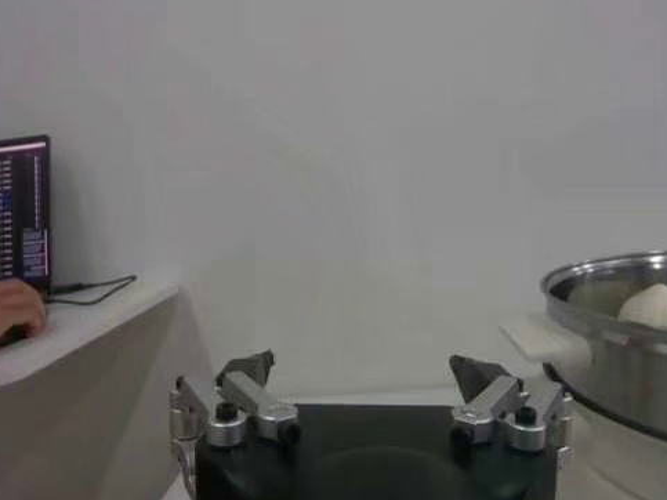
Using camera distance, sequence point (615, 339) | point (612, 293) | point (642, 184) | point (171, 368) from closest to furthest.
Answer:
1. point (615, 339)
2. point (612, 293)
3. point (642, 184)
4. point (171, 368)

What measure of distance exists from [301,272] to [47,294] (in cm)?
39.4

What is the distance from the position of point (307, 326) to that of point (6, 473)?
64.2 cm

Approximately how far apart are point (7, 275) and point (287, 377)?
46.5cm

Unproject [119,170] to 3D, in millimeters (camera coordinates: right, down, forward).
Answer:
(-345, -128, 739)

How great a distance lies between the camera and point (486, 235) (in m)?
0.671

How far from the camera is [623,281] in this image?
45.8 centimetres

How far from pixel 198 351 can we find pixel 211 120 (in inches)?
14.77

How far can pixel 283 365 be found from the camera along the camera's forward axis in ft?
2.448

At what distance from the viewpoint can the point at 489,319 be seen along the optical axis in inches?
27.06

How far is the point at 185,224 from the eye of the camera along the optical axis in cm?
73.6

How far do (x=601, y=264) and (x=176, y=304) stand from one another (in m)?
0.619

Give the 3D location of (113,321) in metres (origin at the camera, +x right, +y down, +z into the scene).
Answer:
(-0.277, 0.089, 0.577)

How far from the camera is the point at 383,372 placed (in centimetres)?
72.2

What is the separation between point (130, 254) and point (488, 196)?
0.577 meters

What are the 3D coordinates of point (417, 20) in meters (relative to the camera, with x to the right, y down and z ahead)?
(0.120, -0.328, 0.643)

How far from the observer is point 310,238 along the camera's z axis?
0.711 metres

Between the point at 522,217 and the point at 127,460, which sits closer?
the point at 522,217

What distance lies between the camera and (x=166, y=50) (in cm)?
70.1

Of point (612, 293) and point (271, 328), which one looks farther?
point (271, 328)

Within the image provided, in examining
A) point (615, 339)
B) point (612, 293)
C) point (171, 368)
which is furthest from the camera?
point (171, 368)

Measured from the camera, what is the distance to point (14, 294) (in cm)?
48.3
